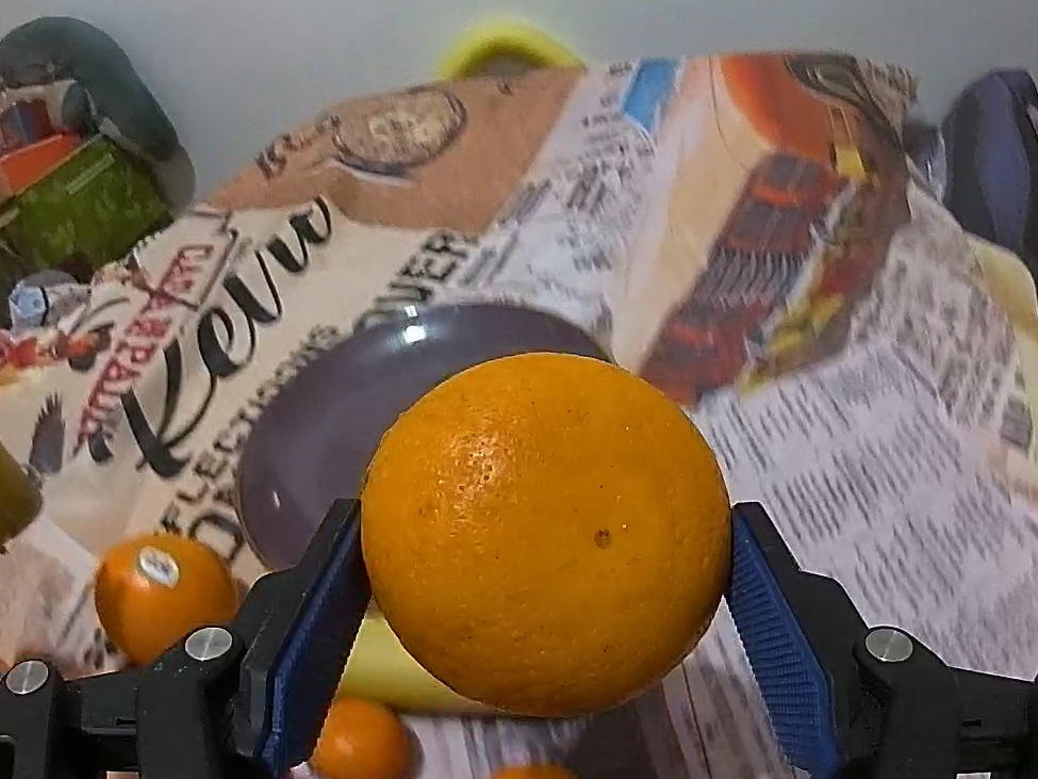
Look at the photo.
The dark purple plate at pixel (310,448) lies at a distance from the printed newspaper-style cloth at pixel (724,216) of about 290 millimeters.
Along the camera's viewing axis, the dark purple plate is 323 millimeters out.
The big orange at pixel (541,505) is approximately 59 millimeters in width.
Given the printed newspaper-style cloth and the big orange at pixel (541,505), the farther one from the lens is the printed newspaper-style cloth.
